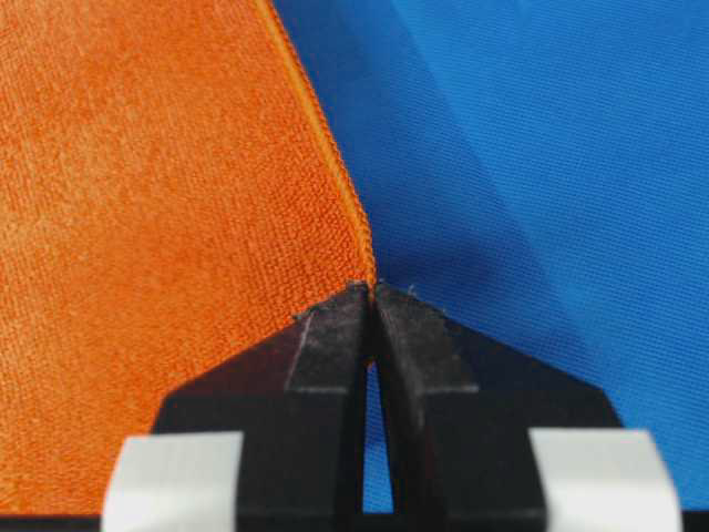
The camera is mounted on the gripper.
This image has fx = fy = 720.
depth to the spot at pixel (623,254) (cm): 21.4
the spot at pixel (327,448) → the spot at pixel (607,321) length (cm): 14.7
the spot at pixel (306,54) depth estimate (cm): 23.8
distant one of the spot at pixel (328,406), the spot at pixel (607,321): spot at pixel (607,321)
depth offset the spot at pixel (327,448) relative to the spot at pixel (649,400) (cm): -11.8
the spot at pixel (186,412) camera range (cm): 8.6
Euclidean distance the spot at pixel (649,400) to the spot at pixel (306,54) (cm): 15.0
